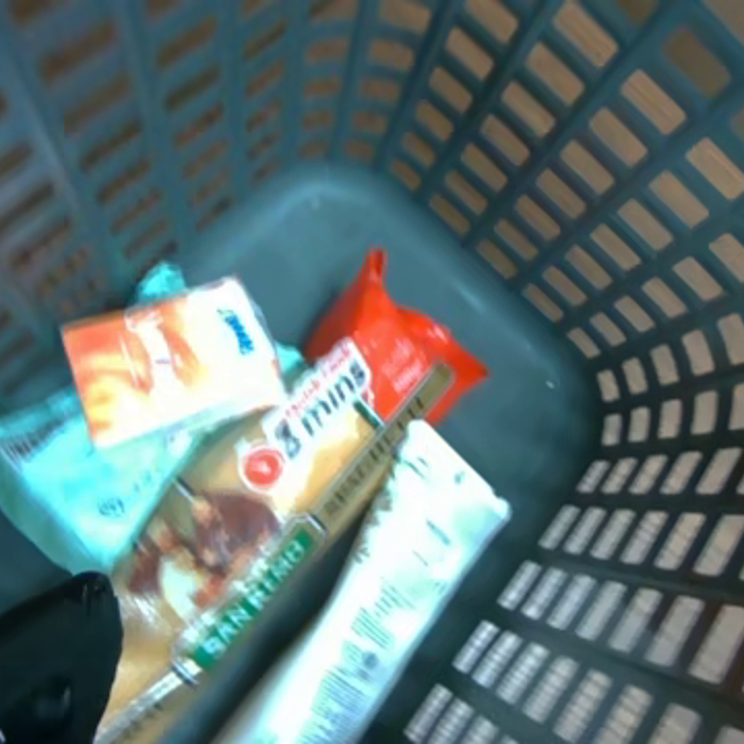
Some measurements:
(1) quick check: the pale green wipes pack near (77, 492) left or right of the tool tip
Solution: Left.
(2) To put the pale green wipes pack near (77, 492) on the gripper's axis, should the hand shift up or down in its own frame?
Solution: Down.
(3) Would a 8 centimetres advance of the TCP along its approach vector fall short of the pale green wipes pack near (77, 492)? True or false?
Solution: True.
